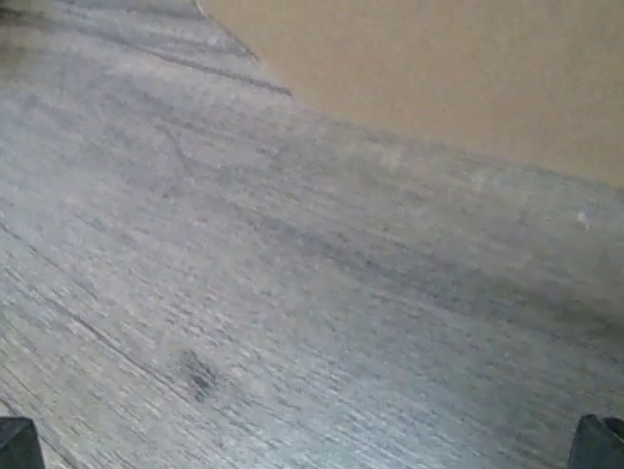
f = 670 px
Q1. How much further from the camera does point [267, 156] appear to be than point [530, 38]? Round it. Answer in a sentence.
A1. I'd say 10 cm.

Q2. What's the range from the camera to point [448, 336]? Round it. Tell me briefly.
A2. Estimated at 17 cm.

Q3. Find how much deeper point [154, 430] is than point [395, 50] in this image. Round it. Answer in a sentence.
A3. That's about 7 cm.

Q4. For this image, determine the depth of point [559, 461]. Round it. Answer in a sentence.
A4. I'd say 15 cm.

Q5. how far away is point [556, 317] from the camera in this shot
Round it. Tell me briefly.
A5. Approximately 15 cm.

